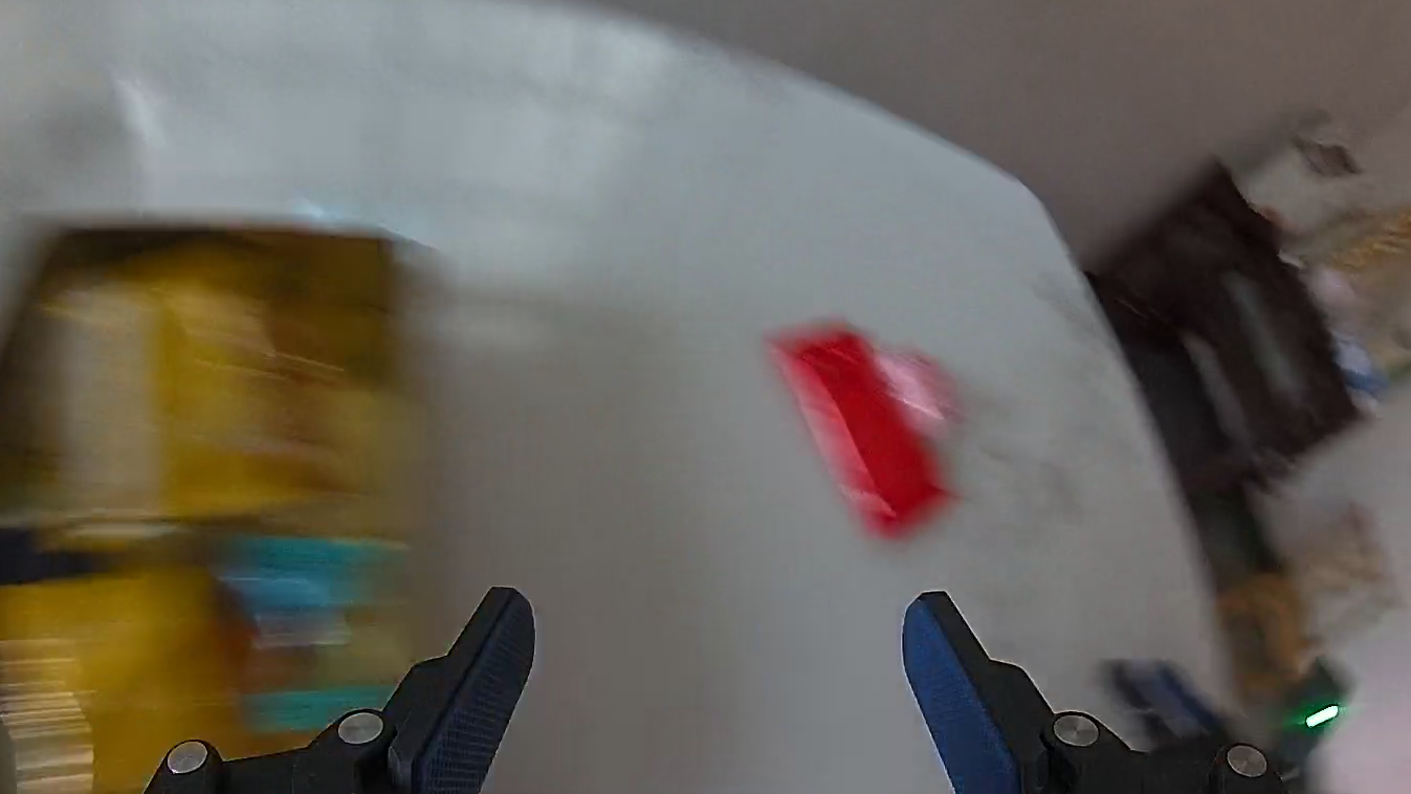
Prompt: how big is the red packet located at 883,462 lengthwise
Response: 111 millimetres

